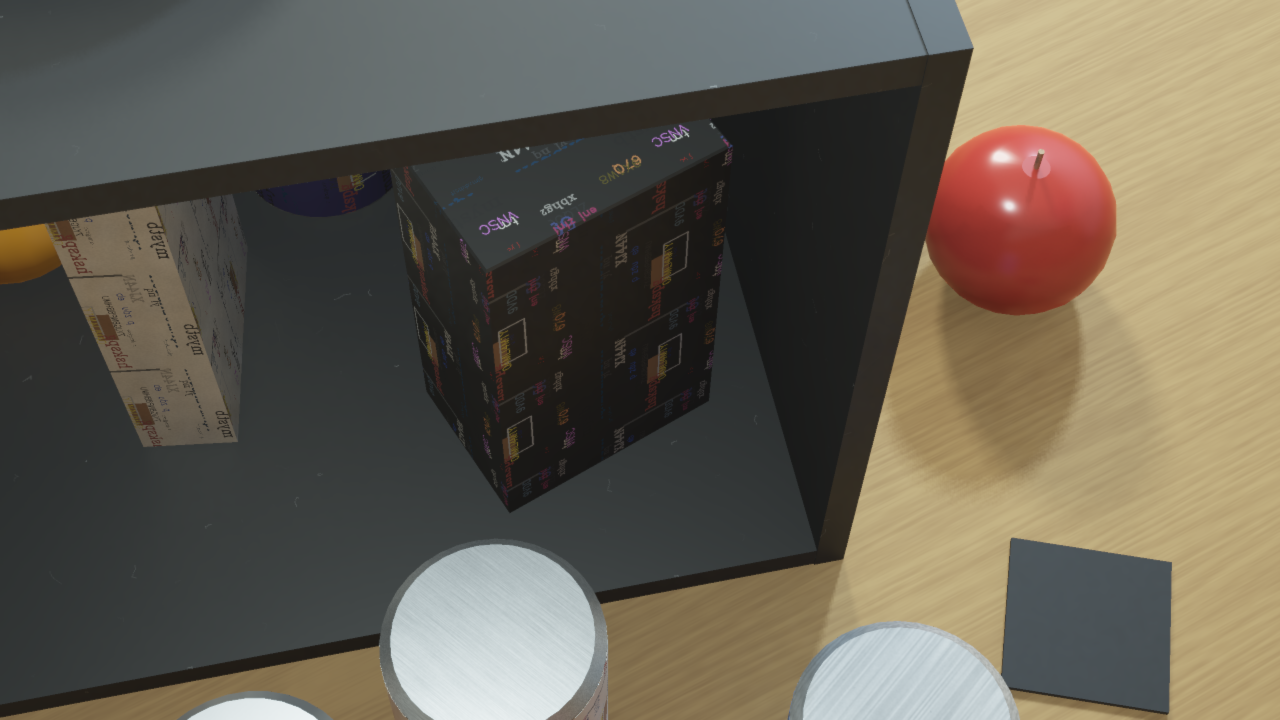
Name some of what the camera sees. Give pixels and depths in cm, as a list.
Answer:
- tile (1088, 626): 71.9 cm

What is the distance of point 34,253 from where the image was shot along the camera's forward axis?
74.5cm

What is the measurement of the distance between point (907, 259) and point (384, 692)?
279mm

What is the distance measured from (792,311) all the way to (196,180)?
0.291m

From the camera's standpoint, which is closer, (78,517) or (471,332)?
(471,332)

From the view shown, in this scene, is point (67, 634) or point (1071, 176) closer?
point (67, 634)

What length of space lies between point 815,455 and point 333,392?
202 millimetres

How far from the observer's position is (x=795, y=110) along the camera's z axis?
63.0cm

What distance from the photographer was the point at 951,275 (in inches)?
30.16

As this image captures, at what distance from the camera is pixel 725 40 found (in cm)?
47.4

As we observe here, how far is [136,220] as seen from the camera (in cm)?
61.3

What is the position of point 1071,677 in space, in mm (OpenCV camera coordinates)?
(165, 121, 708)

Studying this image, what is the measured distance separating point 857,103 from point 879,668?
0.594 ft

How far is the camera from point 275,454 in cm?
74.2

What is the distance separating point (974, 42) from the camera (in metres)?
0.876

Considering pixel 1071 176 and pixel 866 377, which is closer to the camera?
pixel 866 377

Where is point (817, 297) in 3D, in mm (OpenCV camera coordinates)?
(62, -22, 646)

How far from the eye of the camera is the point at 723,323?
77.7 centimetres
